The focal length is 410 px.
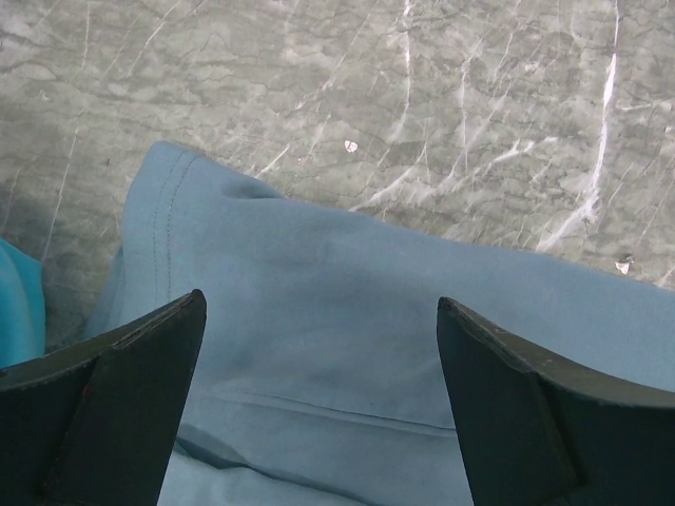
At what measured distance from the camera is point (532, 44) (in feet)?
0.79

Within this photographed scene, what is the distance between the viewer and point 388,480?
0.22 metres

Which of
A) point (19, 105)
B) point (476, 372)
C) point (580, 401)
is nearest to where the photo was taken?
point (580, 401)

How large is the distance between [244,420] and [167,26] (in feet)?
0.70

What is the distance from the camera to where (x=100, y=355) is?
0.09m

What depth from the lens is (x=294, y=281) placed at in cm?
22.1

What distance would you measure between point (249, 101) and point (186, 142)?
4.0 centimetres

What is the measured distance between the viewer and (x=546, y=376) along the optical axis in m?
0.08

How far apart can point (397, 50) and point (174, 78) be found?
4.86 inches

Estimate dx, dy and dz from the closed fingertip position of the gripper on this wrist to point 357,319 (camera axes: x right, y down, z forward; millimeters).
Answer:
(17, 17, 75)

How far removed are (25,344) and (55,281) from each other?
0.184 ft

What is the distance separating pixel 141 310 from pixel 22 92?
0.13m

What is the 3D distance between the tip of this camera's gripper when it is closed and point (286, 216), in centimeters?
8.4

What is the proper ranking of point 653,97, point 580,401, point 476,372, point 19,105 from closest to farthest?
point 580,401 → point 476,372 → point 19,105 → point 653,97

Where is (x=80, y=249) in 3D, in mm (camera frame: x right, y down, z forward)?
(-131, -3, 210)

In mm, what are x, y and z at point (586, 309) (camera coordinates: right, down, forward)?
(147, 31, 239)

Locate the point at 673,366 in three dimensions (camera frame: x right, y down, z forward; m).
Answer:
(0.200, 0.066, 0.242)

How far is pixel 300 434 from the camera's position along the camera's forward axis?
21.9cm

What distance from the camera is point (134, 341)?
3.89 inches

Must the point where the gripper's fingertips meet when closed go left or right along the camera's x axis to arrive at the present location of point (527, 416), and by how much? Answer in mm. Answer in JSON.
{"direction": "right", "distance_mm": 42}

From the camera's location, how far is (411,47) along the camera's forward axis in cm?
23.3

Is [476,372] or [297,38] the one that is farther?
[297,38]

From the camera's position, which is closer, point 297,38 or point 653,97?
point 297,38

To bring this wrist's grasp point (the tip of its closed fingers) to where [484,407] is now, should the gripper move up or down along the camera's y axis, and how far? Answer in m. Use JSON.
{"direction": "down", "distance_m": 0.020}

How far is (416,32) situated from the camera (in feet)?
0.77

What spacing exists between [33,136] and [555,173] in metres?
0.29

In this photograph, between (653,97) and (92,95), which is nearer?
(92,95)
